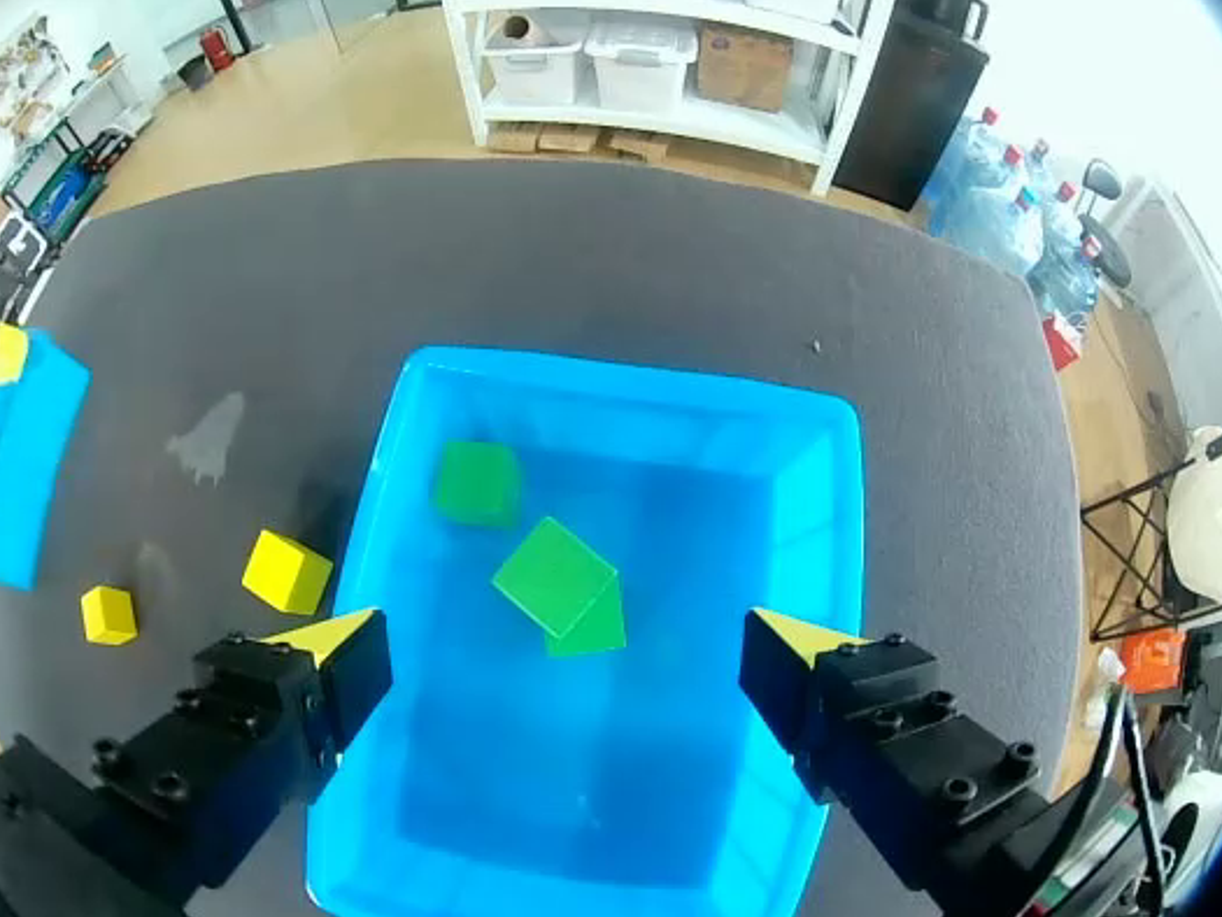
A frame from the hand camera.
| the green cube located at 555,578 aperture needed | 28 mm |
| camera range to the green cube located at 555,578 | 149 mm |
| the yellow cube located at 285,576 depth value | 188 mm |
